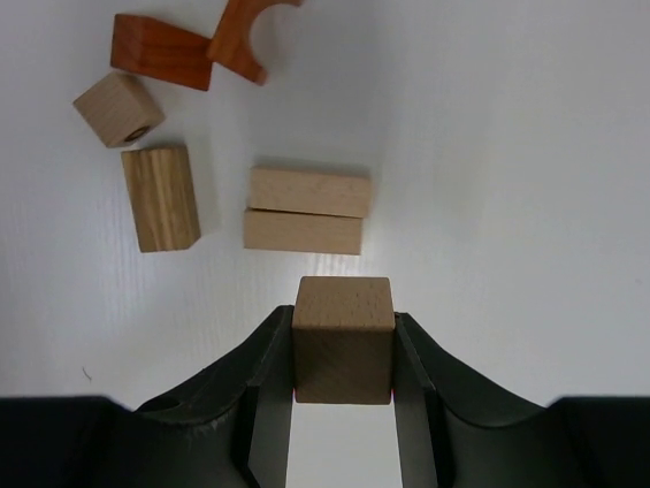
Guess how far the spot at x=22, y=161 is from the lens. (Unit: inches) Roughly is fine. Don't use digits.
eleven inches

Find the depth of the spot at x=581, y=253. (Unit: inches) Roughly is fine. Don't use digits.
twelve inches

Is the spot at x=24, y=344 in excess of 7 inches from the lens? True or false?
true

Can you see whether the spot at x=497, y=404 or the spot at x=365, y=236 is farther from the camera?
the spot at x=365, y=236

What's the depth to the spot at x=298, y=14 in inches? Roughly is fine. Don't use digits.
eleven inches

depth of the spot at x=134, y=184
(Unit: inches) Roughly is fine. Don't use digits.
ten inches

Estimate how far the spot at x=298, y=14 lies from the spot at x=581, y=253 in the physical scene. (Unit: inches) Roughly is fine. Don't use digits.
ten inches

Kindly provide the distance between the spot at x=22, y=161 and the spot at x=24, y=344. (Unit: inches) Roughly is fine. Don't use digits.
five inches

